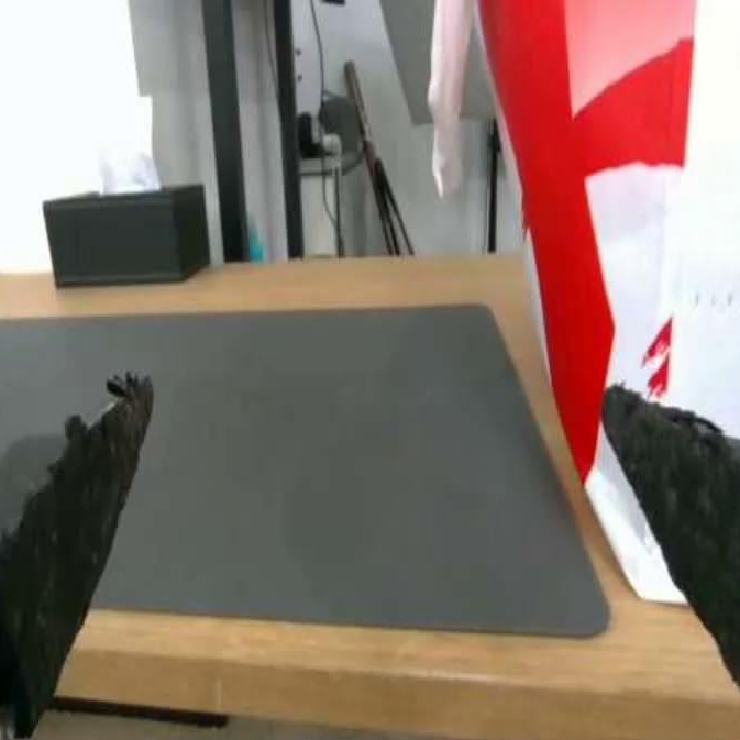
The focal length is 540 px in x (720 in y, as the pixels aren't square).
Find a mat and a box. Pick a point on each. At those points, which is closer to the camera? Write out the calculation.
Mat: pixel (274, 441), depth ≈ 37.3 cm
Box: pixel (126, 232), depth ≈ 75.7 cm
Depths: 37.3 < 75.7
Answer: mat
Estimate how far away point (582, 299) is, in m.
0.23
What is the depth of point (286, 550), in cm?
27.9
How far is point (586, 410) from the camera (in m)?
0.24
